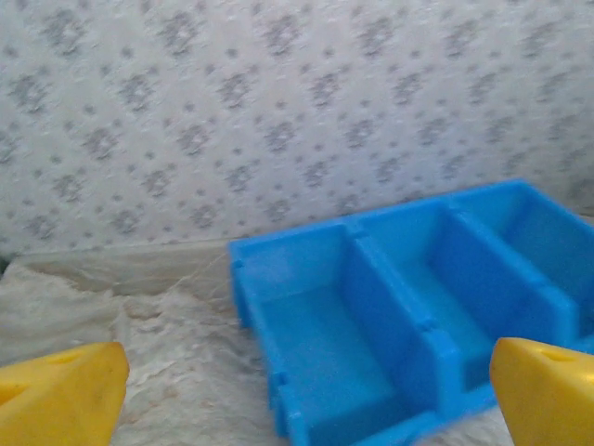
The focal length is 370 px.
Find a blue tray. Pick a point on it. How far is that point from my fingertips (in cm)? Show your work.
Where the fingertips would meet: at (306, 360), depth ≈ 9.3 cm
Blue tray: at (378, 311), depth ≈ 40.8 cm
Ahead = object depth - fingertip depth = 40.8 - 9.3 = 31.5 cm
Right of the fingertips ≈ 8.5 cm
Down from the fingertips ≈ 6.4 cm
Distance = sqrt(ahead^2 + right^2 + down^2) = sqrt(31.5^2 + 8.5^2 + 6.4^2) = 33.2 cm
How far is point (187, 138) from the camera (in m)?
0.48
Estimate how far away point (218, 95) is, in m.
0.45
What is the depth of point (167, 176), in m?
0.51
